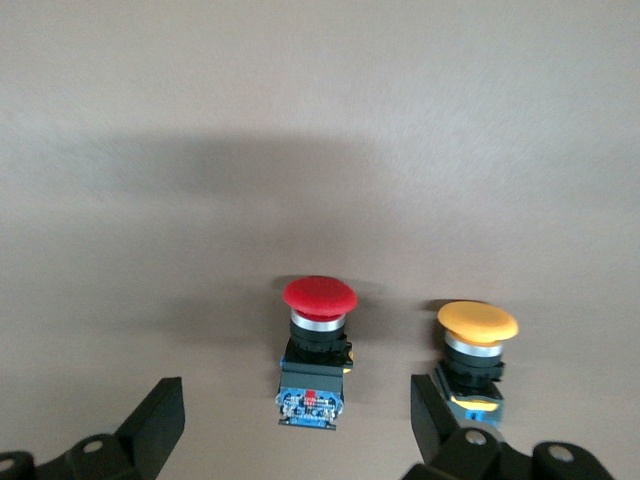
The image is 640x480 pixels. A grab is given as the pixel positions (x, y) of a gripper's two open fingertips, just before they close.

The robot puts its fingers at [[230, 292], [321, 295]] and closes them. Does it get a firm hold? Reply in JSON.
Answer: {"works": false, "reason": "finger_hits_object"}

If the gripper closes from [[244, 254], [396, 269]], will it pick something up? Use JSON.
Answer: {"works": false, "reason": "misses"}

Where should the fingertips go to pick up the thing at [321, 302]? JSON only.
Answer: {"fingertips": [[266, 340], [372, 351]]}

